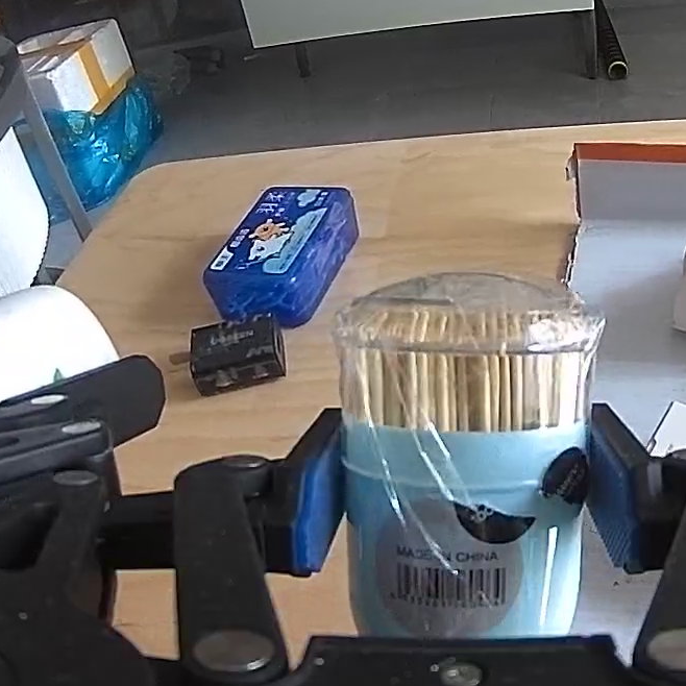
If a cloth were dragged sideways across the view toward the right, which would be the final one it met, the small black charger located at 238,359 or the blue toothpick jar located at 467,426?
=> The blue toothpick jar.
If you cut the photo in half but wanted to keep the blue toothpick jar located at 467,426, which half would you keep, right or left?
=> Right.
First claim: the small black charger located at 238,359 is not nearer the camera than the blue toothpick jar located at 467,426. Second claim: the blue toothpick jar located at 467,426 is not nearer the camera than the small black charger located at 238,359. Which is mistaken, the second claim or the first claim?
=> The second claim.
When the small black charger located at 238,359 is dragged toward the photo's centre, which side of it leads, left or right?
=> Right.
